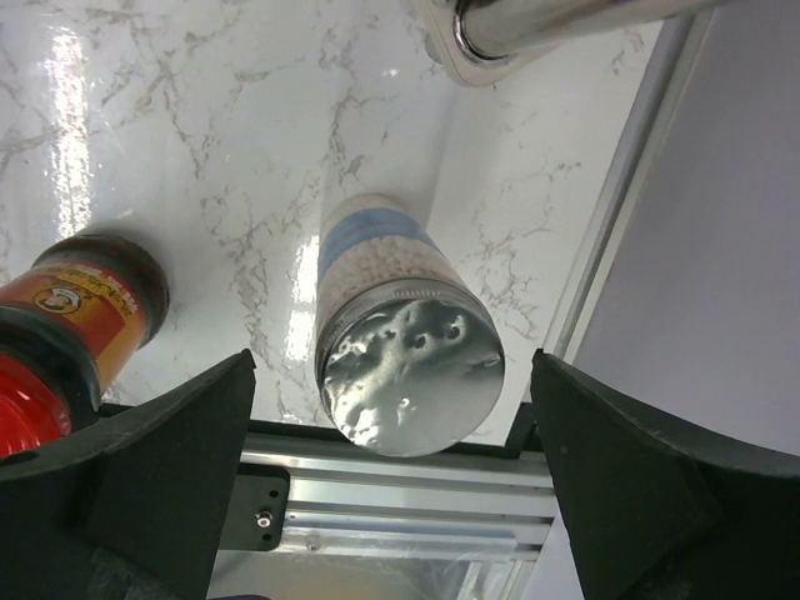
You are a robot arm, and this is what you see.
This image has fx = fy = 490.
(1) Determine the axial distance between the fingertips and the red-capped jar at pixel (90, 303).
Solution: 5.0 cm
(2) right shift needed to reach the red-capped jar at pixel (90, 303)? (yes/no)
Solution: No
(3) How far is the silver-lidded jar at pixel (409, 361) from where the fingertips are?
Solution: 0.9 cm
